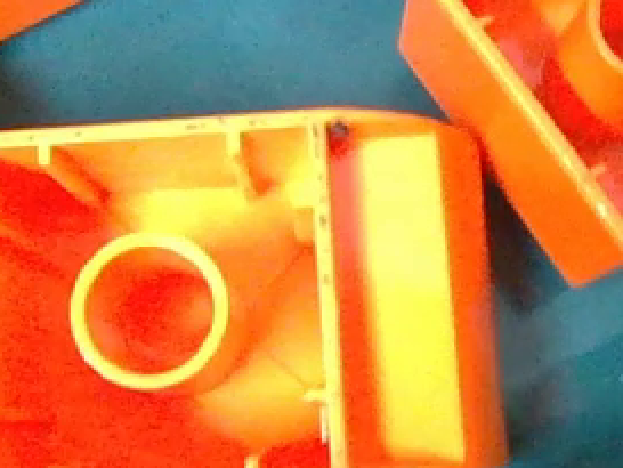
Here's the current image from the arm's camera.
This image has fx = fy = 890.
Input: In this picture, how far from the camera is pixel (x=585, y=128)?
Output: about 9.0cm
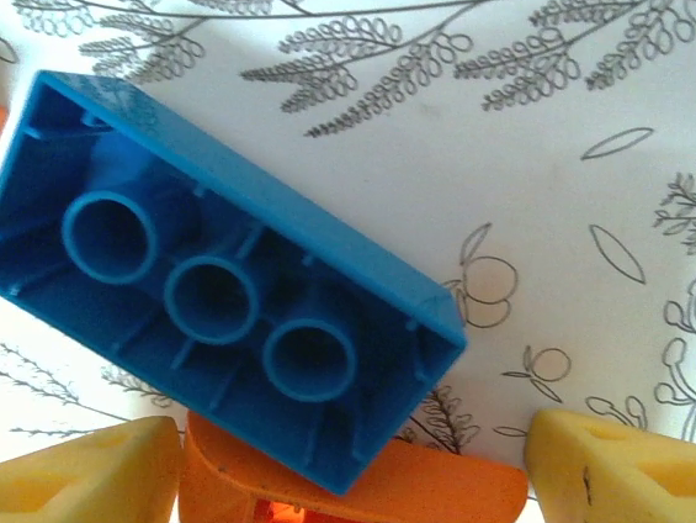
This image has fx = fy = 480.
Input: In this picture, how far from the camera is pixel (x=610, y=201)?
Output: about 7.8cm
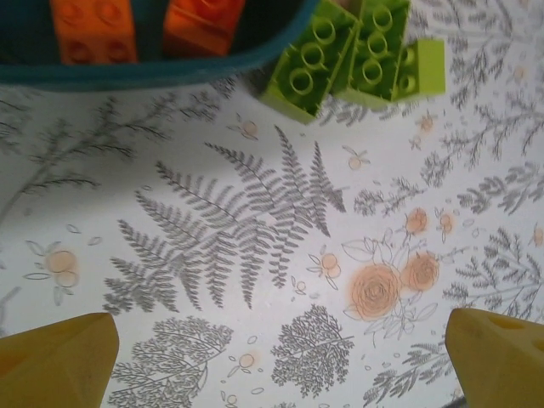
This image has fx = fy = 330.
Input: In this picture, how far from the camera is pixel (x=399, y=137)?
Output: about 22.7cm
